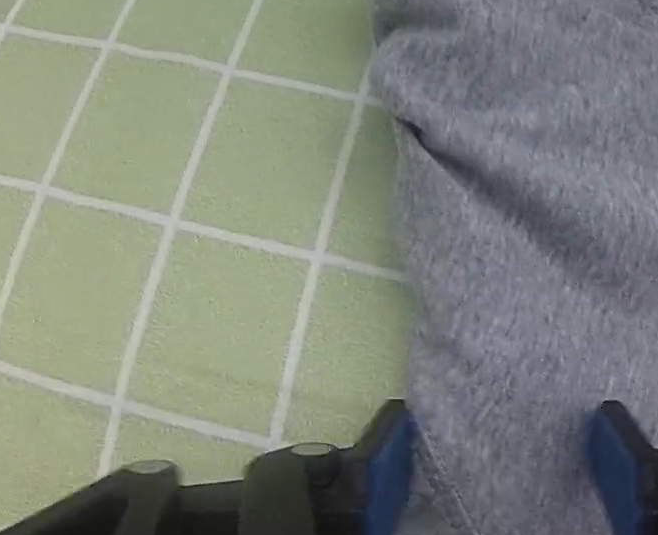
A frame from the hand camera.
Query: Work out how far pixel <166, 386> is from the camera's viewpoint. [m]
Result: 0.175 m
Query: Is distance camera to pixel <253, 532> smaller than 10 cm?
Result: yes
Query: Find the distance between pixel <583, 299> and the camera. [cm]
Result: 16.0 cm
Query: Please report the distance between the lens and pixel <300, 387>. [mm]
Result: 176 mm
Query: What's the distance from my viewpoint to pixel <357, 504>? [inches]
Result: 3.8 in
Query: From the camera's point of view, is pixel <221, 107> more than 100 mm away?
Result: yes
